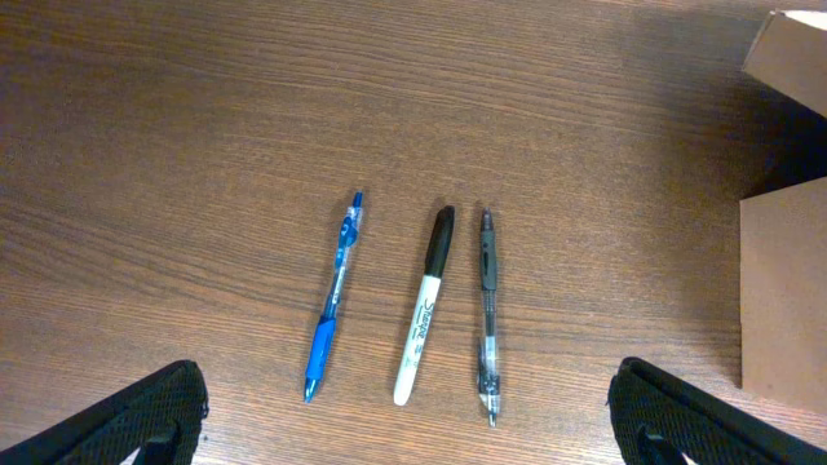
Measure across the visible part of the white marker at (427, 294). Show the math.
Physical size ≈ 13.6 cm
Edges: (400, 404), (449, 206)
Apparent size = √((449 − 400)² + (404 − 206)²) = 204 px
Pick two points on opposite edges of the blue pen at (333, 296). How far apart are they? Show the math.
Physical size ≈ 14.5 cm
Edges: (307, 402), (359, 192)
Apparent size = √((359 − 307)² + (402 − 192)²) = 216 px
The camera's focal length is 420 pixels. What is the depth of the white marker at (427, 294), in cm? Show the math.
Depth = focal length × physical size / apparent size = 420 × 13.6 / 204 = 28.0 cm
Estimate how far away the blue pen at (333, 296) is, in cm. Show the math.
Depth = focal length × physical size / apparent size = 420 × 14.5 / 216 = 28.2 cm
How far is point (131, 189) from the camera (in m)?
0.302
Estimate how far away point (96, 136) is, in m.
0.308
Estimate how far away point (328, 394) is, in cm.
28.0
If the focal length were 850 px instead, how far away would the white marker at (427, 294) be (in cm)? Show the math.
Depth = focal length × physical size / apparent size = 850 × 13.6 / 204 = 56.7 cm
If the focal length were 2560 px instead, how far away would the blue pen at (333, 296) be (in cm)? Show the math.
Depth = focal length × physical size / apparent size = 2560 × 14.5 / 216 = 171.9 cm
